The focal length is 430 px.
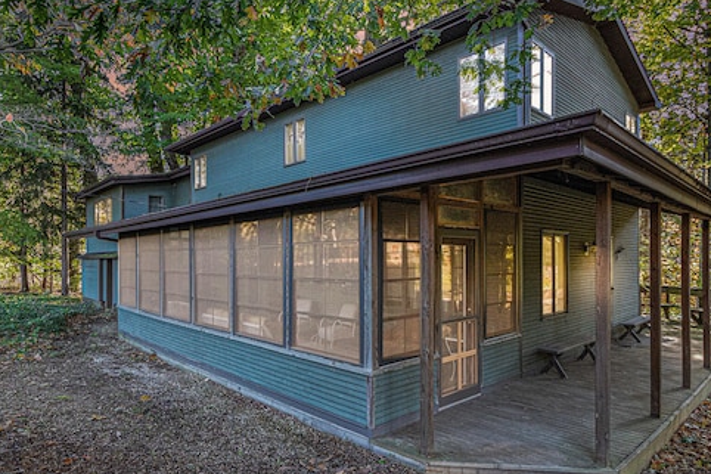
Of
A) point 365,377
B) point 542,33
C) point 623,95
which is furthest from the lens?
point 623,95

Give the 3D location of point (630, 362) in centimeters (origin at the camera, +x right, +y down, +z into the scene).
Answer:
(501, 230, 796)

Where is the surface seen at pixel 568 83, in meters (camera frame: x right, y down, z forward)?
(3.70, -2.66, 7.72)

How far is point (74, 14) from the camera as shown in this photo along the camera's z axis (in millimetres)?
3376

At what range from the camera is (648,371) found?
7362 millimetres

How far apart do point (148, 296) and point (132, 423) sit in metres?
4.83

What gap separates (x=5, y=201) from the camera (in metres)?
19.3

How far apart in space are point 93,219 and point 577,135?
19.8m

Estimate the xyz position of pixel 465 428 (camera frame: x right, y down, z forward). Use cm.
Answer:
(126, 222, 496)

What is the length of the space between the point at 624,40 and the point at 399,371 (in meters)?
8.57

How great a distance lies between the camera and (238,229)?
6895mm

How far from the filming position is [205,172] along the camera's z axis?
42.7ft

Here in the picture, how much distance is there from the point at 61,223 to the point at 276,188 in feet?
62.8

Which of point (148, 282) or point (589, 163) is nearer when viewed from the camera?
point (589, 163)

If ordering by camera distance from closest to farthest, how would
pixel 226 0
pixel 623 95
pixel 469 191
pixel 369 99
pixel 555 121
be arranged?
pixel 555 121, pixel 226 0, pixel 469 191, pixel 369 99, pixel 623 95

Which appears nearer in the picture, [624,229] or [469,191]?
[469,191]

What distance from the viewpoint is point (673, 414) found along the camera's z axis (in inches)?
207

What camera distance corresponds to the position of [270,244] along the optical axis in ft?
20.5

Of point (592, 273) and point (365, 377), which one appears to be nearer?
point (365, 377)

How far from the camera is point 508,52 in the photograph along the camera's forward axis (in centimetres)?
655

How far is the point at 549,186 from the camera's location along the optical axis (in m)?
7.88

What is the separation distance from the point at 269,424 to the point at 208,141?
946cm

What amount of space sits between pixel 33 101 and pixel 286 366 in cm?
1783
